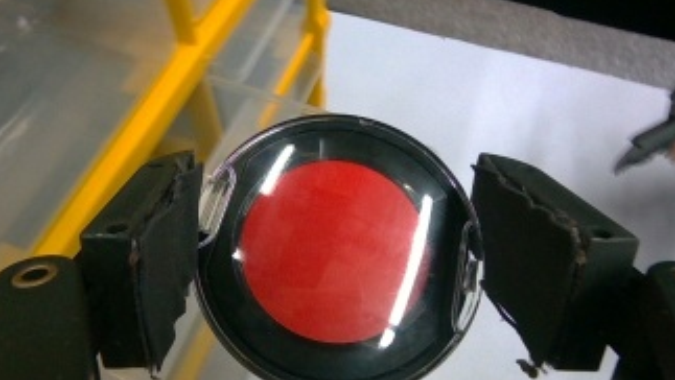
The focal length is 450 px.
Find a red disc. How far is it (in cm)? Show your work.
Pixel: (324, 247)
Edge pixels: (272, 315), (399, 188)
Size in pixels = √((399 - 272)² + (315 - 188)²) = 180 px
True size ≈ 3.3 cm
Depth = focal length × true size / size in pixels = 450 × 3.3 / 180 = 8.2 cm
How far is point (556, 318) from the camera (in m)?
0.066
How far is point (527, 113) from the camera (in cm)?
41.7
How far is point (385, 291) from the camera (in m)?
0.079
